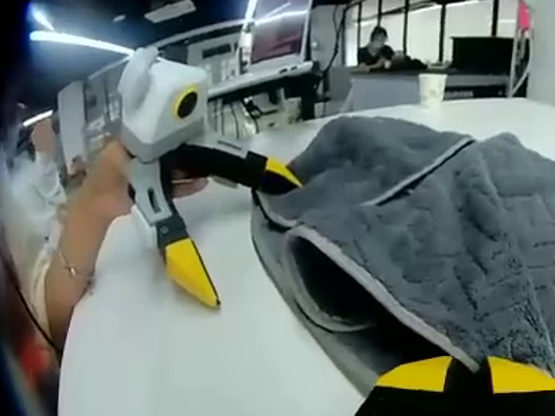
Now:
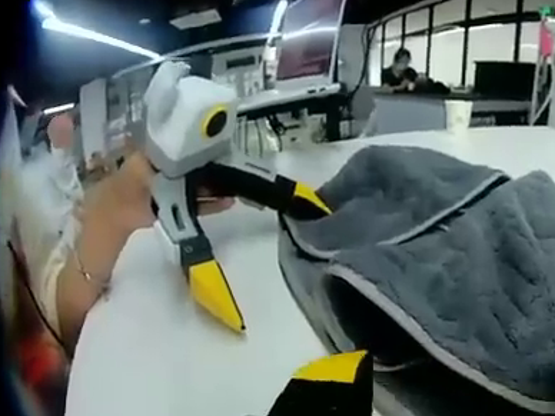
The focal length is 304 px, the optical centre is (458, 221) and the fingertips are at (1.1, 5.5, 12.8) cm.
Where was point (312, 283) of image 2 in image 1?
[280, 250]
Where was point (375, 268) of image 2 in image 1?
[342, 231]
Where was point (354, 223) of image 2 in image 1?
[323, 194]
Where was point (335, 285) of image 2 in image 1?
[300, 247]
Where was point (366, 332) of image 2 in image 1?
[333, 295]
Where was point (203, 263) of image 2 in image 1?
[178, 242]
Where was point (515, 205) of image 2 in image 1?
[481, 166]
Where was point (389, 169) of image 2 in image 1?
[359, 140]
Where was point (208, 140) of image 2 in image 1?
[180, 122]
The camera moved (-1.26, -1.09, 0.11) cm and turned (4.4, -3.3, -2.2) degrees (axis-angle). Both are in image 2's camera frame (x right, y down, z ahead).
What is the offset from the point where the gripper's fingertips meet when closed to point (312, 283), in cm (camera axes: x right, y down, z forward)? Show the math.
In image 1: (280, 250)
Lens distortion: too large to triangulate
Estimated depth ≈ 19.8 cm
Right of the camera ≈ -10.5 cm
Down from the camera ≈ 4.5 cm
Offset = (right, down, depth) - fingertips = (-10.5, 4.5, 19.8) - (1.1, 5.5, 12.8) = (-11.6, -1.0, 7.0) cm
Between the fingers? no
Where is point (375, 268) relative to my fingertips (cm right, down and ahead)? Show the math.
In image 1: (342, 231)
Lens distortion: too large to triangulate
Estimated depth ≈ 15.5 cm
Right of the camera ≈ -4.4 cm
Down from the camera ≈ 2.5 cm
Offset = (right, down, depth) - fingertips = (-4.4, 2.5, 15.5) - (1.1, 5.5, 12.8) = (-5.5, -3.0, 2.7) cm
Between the fingers? no
